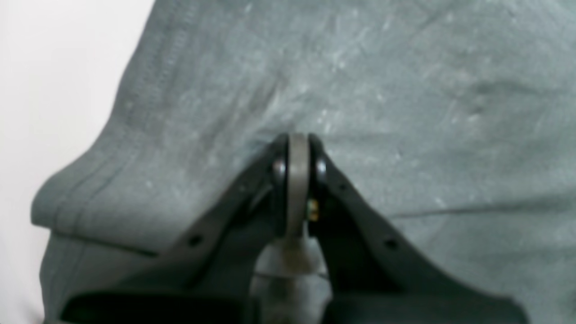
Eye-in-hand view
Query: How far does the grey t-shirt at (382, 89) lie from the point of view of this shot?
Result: It's roughly 154 mm from the lens.
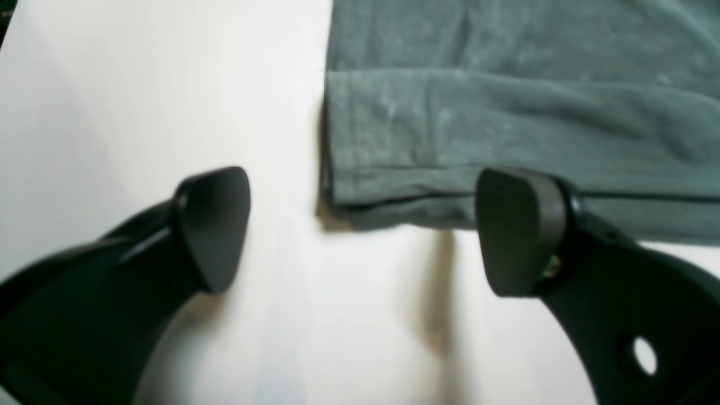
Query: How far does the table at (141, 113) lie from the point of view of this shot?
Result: It's roughly 144 mm from the lens.
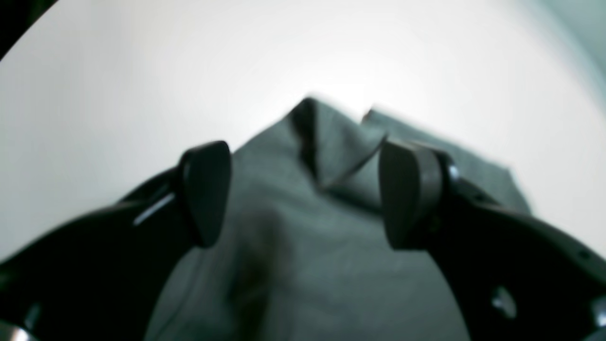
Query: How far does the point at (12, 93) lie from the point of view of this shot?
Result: It's roughly 151 mm from the lens.
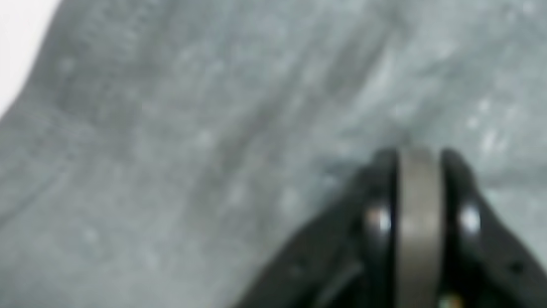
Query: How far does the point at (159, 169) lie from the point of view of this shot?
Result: It's roughly 153 mm from the lens.
